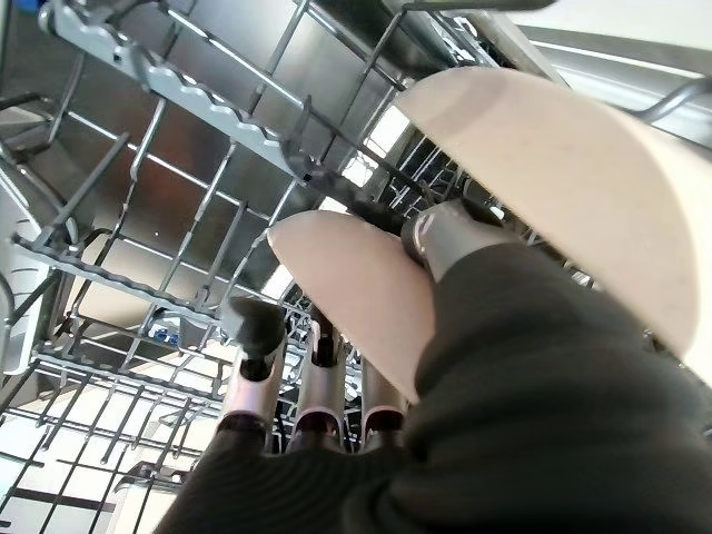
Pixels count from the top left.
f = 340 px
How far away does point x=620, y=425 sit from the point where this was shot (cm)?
Looks like 4.3cm.
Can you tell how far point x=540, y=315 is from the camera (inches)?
It's 2.2in away.
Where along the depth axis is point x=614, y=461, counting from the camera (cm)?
4.1cm, roughly.
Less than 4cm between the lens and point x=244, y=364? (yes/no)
No
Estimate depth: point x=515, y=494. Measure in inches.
The depth is 1.7in.
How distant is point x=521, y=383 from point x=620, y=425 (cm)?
It comes to 1.2cm.
